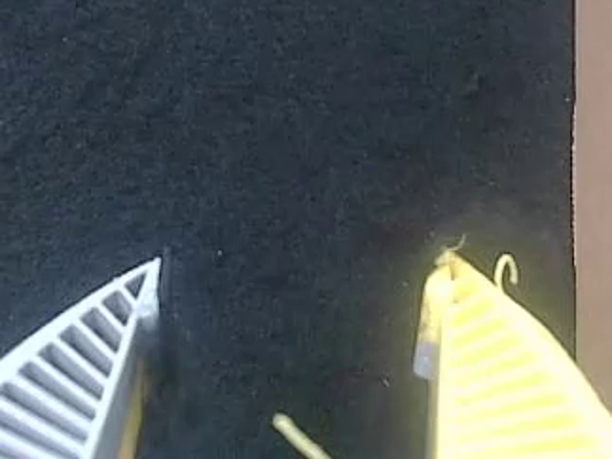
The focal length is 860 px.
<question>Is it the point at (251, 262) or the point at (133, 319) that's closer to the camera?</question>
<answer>That would be the point at (133, 319).</answer>
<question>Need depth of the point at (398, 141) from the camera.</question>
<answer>The depth is 238 millimeters.</answer>
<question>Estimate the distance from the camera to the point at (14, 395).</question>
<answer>The camera is 106 millimeters from the point at (14, 395).</answer>
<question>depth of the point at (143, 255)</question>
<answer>It's 208 millimeters away.</answer>
